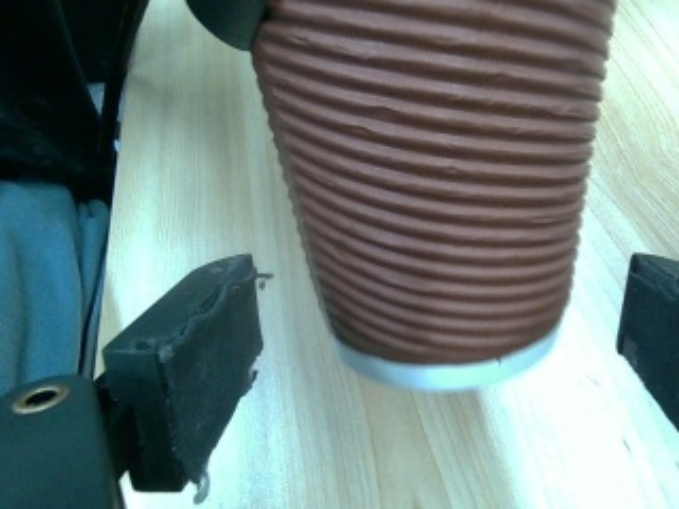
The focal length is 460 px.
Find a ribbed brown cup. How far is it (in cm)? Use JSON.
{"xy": [431, 96], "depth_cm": 7.4}
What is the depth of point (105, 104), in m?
0.340
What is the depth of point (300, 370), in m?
0.196
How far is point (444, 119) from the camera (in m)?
0.075
